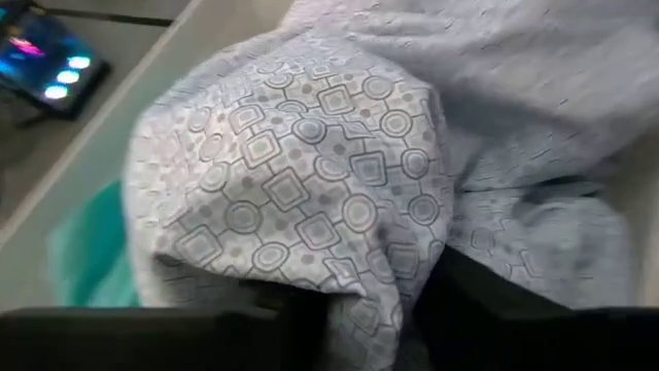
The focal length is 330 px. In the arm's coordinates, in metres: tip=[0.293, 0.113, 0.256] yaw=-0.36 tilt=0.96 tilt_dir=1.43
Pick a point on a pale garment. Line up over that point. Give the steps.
Pale garment: pixel (299, 176)
Going straight down, the gripper lands at: (363, 246)
Offset right in the image ≈ -0.003 m
Offset up in the image ≈ -0.003 m
Image right, in the arm's axes = (cos(yaw), sin(yaw)) = (cos(-0.36), sin(-0.36)) = (0.936, -0.352)
Image up, in the arm's axes = (-sin(yaw), cos(yaw)) = (0.352, 0.936)
Move = offset right × image right + offset up × image up = -0.003 × (0.936, -0.352) + (-0.003) × (0.352, 0.936) = (-0.004, -0.002) m
New position = tip + move = (0.293, 0.113) + (-0.004, -0.002) = (0.289, 0.111) m
Length of the move = √((-0.004)² + (-0.002)²) = 0.004 m
Lined up already (within 0.02 m)? 0.004 < 0.02, so yes
